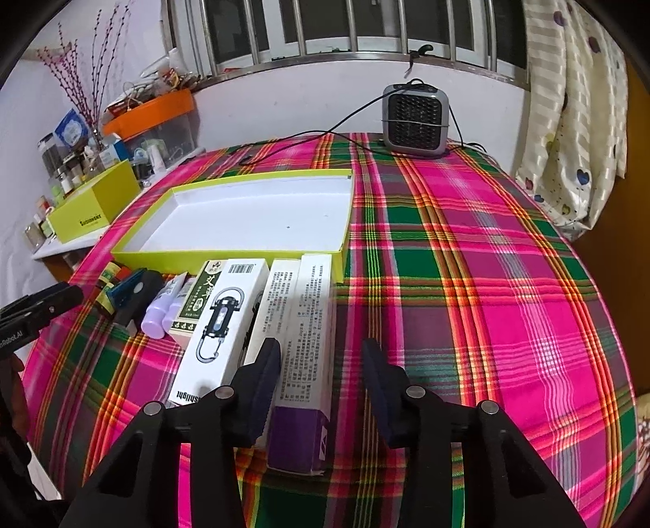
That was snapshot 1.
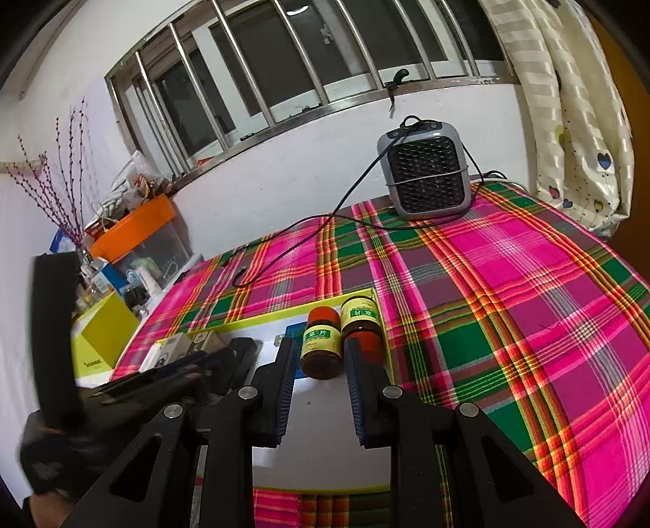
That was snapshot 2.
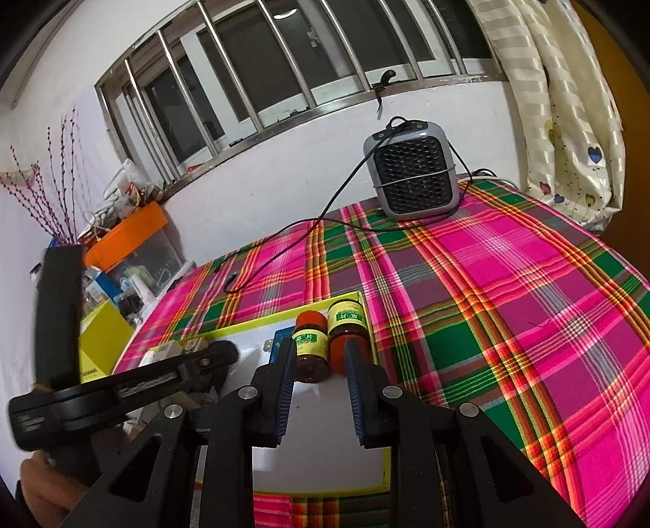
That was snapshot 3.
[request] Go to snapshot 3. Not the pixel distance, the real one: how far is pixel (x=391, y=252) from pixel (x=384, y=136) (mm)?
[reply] Approx. 152 millimeters
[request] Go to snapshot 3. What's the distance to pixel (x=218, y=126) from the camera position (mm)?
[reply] Approx. 572 millimeters
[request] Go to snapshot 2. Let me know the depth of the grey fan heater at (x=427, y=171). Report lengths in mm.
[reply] Approx. 287 millimeters
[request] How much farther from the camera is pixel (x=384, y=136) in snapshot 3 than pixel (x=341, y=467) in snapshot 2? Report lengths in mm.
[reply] 155 millimeters
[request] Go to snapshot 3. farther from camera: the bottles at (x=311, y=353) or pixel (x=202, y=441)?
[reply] The bottles at (x=311, y=353)
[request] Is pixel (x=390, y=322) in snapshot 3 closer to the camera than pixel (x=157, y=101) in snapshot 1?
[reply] Yes
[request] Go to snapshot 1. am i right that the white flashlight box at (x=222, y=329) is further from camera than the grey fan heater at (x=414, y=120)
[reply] No
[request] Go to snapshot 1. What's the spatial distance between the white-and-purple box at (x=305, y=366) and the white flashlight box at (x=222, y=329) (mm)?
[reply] Approx. 51 millimeters
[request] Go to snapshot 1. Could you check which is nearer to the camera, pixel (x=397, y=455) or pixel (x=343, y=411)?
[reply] Pixel (x=397, y=455)
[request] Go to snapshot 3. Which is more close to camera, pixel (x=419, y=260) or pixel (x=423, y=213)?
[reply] Pixel (x=419, y=260)
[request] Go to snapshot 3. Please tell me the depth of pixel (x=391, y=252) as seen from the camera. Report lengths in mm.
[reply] Approx. 294 millimeters
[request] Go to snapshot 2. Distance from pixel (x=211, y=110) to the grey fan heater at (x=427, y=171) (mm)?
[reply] Approx. 559 millimeters
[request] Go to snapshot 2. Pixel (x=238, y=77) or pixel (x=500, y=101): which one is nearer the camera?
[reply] Pixel (x=500, y=101)
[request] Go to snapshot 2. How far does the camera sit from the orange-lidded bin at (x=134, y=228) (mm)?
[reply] Approx. 464 millimeters
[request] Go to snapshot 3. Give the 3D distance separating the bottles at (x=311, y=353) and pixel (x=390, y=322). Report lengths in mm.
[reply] Approx. 78 millimeters
